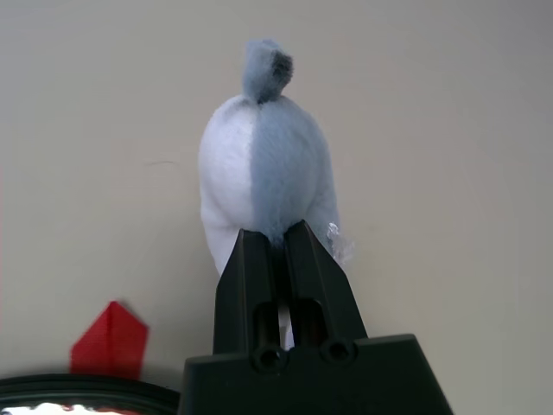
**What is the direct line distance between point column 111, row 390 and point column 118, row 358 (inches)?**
0.4in

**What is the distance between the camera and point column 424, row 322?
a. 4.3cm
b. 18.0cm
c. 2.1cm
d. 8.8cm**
b

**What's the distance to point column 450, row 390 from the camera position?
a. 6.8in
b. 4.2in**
a

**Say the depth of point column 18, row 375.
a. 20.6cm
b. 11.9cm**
b

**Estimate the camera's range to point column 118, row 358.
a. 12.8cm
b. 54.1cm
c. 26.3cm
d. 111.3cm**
a

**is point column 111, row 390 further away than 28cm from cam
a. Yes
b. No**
b

